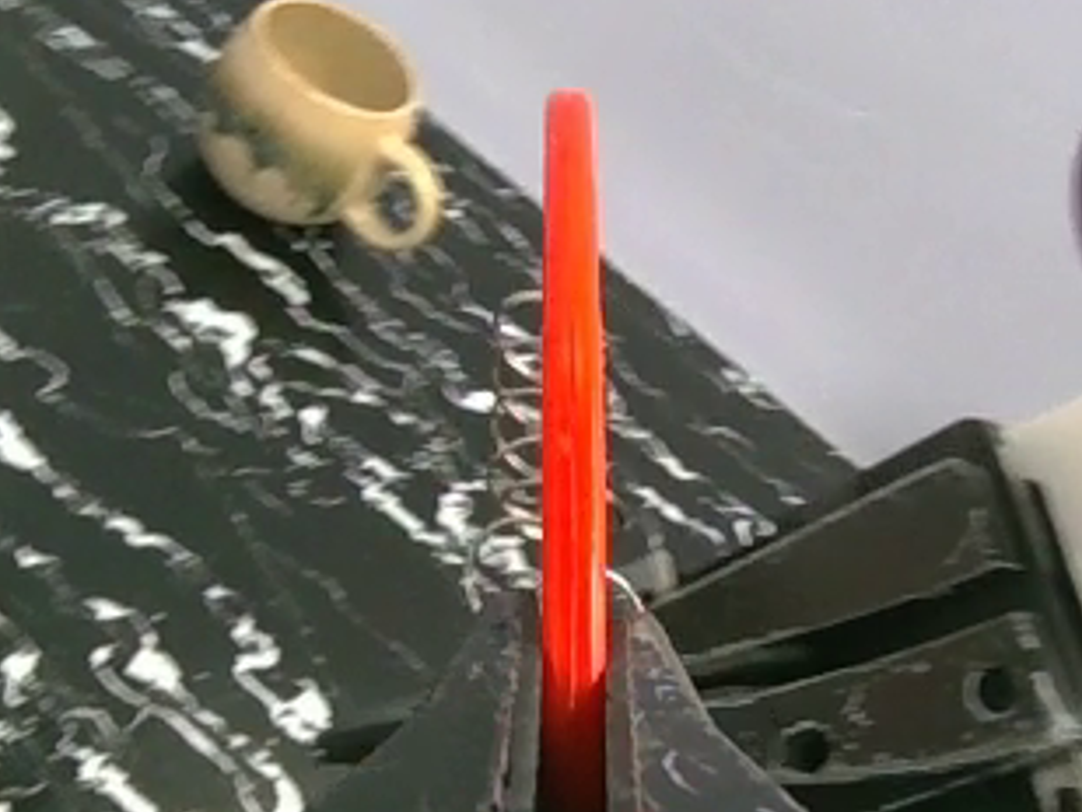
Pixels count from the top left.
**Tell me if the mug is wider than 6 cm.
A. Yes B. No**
A

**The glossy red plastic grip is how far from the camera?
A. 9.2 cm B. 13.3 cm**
B

